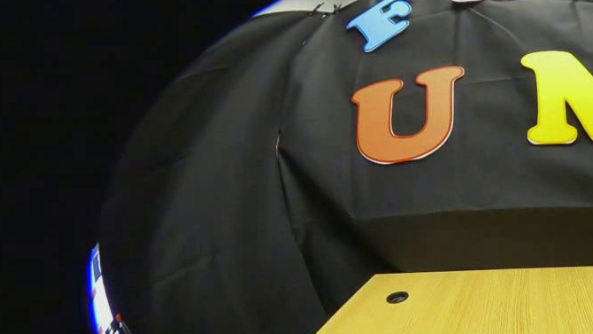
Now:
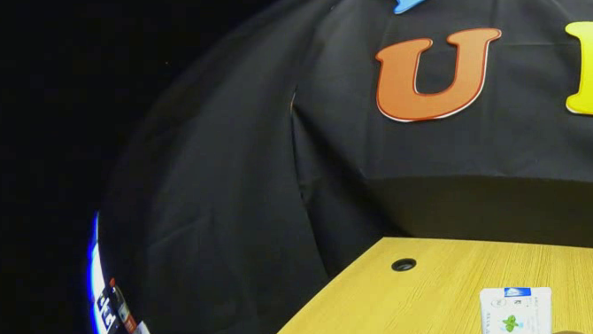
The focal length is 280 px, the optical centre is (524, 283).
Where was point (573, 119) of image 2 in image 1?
[535, 150]
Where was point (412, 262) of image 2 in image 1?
[405, 294]
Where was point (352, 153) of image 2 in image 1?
[339, 196]
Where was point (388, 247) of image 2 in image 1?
[381, 283]
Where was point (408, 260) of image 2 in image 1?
[401, 293]
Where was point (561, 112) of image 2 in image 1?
[524, 145]
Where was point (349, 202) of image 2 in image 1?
[340, 242]
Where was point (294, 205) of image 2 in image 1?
[289, 246]
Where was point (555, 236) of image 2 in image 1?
[530, 259]
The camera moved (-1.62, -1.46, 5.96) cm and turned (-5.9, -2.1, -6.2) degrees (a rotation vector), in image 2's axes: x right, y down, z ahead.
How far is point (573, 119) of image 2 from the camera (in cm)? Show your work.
Same point in image 1: (535, 150)
Lens distortion: too large to triangulate
Depth ≈ 47.3 cm
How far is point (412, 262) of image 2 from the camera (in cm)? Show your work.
Same point in image 1: (405, 294)
Lens distortion: too large to triangulate
Depth ≈ 51.9 cm
